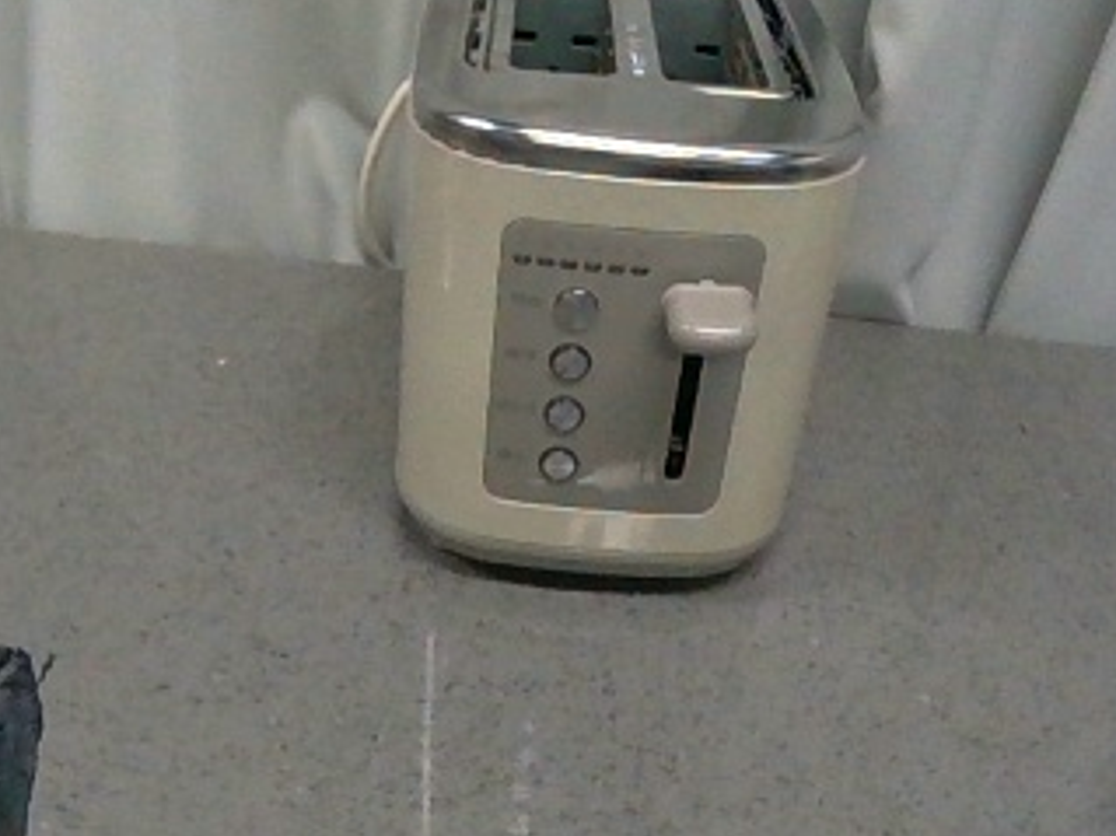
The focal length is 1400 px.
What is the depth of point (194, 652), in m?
0.49
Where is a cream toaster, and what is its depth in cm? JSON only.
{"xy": [634, 117], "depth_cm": 44.0}
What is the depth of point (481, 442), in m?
0.49
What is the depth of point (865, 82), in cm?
64.2
